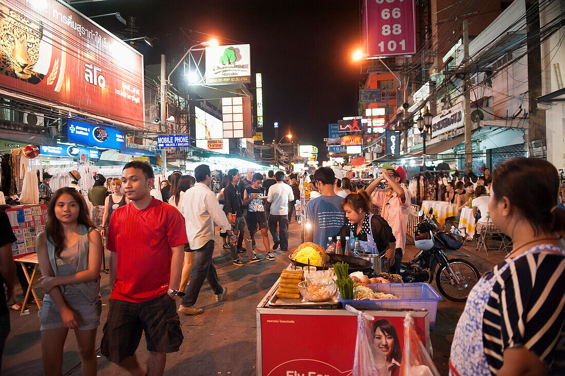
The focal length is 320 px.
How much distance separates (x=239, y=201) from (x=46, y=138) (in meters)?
8.75

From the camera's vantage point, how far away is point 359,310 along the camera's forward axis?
2.63m

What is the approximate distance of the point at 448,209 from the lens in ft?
35.0

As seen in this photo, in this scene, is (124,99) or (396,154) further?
(396,154)

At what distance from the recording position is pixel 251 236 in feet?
32.2

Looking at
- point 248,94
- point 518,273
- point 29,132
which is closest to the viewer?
point 518,273

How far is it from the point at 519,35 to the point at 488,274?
52.2 feet

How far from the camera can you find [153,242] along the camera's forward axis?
2.83 m

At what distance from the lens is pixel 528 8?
12.0 metres

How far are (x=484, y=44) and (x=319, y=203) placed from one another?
16.8 meters

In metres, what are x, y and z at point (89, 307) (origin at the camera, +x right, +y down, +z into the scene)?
(-1.66, 1.03, 2.79)

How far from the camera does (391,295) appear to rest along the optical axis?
114 inches

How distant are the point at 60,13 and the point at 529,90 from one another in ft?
60.4

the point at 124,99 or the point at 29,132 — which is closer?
the point at 29,132

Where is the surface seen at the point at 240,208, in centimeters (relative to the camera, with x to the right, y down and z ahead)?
(-111, 54, 848)

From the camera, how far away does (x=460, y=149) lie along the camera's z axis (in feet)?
62.6

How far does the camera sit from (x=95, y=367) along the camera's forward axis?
2836 millimetres

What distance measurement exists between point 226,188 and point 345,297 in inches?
230

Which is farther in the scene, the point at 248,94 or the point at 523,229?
the point at 248,94

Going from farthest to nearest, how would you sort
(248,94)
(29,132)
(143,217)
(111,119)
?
(248,94) → (111,119) → (29,132) → (143,217)

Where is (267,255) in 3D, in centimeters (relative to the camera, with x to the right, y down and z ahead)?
(-41, 182, 875)

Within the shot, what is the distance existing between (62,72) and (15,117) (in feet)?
8.00

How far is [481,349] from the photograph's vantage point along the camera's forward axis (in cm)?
139
